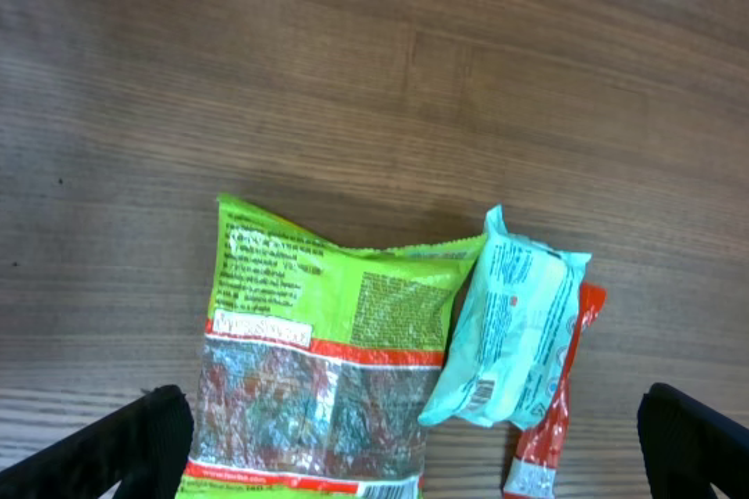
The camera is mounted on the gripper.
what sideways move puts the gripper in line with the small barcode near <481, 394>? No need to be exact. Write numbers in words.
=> thirty-five millimetres right
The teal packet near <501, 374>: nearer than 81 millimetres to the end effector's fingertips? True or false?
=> false
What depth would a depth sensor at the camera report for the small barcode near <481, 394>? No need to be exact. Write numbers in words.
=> two hundred forty-six millimetres
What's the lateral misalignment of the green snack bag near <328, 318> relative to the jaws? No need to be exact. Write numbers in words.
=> forty-five millimetres left
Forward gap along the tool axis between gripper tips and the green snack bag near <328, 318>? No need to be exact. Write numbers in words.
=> one hundred twenty millimetres
